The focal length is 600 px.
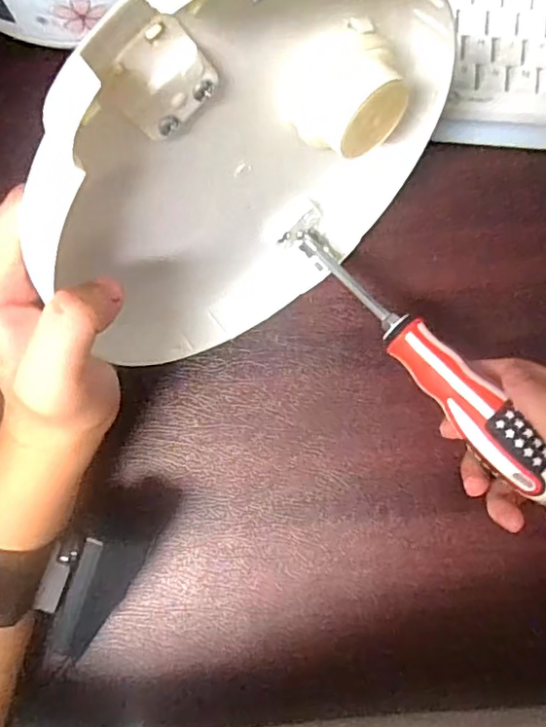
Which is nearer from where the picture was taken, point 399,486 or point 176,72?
point 176,72

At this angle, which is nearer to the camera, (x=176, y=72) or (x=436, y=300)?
(x=176, y=72)

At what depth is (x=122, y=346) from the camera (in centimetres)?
29.0

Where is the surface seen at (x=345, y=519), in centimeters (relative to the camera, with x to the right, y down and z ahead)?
(4.1, 8.9, 34.7)

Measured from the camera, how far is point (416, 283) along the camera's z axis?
0.368m

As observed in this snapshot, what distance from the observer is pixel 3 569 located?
27.0 centimetres

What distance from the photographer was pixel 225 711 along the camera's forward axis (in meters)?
0.339

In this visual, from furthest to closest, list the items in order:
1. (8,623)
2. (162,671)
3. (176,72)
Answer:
1. (162,671)
2. (8,623)
3. (176,72)

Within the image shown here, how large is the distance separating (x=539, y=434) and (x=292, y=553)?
150mm

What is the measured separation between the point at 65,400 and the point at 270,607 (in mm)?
186

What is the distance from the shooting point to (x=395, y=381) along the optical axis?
35.6cm

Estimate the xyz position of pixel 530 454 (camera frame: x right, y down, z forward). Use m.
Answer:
(0.124, 0.044, 0.288)

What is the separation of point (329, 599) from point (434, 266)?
206mm

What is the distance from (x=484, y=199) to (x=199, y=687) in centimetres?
33.3

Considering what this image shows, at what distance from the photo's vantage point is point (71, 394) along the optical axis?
0.222 metres

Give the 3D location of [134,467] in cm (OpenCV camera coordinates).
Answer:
(-7.9, 6.0, 35.1)

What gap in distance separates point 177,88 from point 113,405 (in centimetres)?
14.1

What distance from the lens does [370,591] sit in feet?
1.119

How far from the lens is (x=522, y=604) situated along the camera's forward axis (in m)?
0.330

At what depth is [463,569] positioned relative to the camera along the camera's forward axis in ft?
1.109

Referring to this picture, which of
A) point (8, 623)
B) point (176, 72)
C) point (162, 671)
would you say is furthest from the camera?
point (162, 671)

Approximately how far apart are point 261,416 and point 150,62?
214 millimetres
